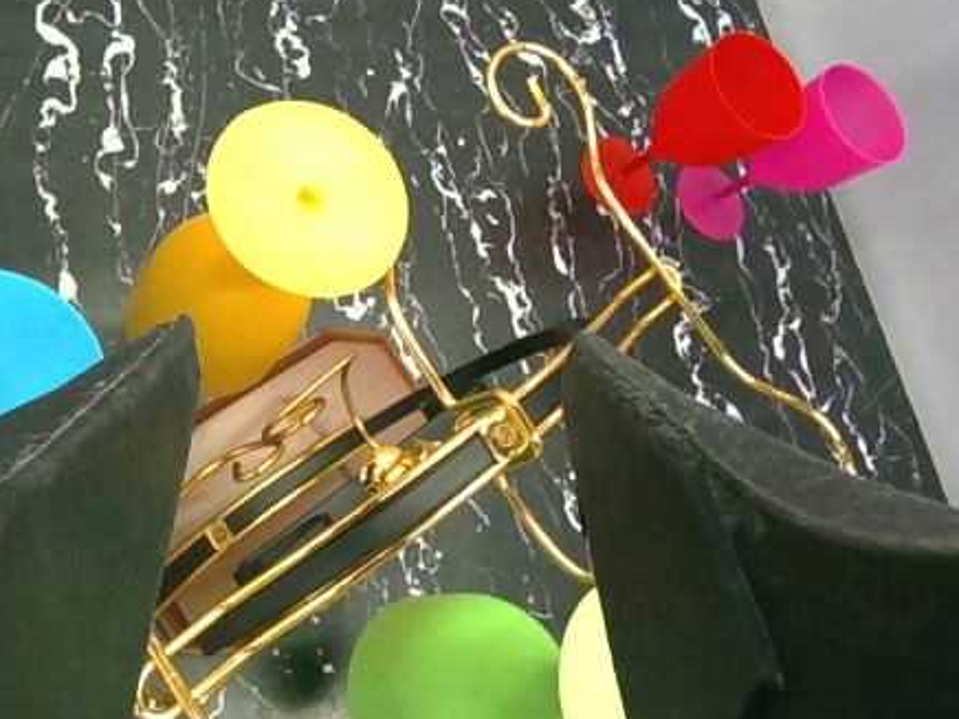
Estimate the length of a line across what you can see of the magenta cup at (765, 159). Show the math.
Actual size ≈ 18.3 cm
Endpoints: (680, 201), (892, 99)
Size in the image = √((892 - 680)² + (201 - 99)²) = 235 px
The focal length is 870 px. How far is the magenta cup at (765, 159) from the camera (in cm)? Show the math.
Distance = focal length · actual size / size in the image = 870 · 18.3 / 235 = 67.7 cm
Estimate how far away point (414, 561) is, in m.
0.55
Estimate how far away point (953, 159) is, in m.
0.77
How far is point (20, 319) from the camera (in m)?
0.25
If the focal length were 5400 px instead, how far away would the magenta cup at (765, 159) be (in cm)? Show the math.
Distance = focal length · actual size / size in the image = 5400 · 18.3 / 235 = 420.5 cm
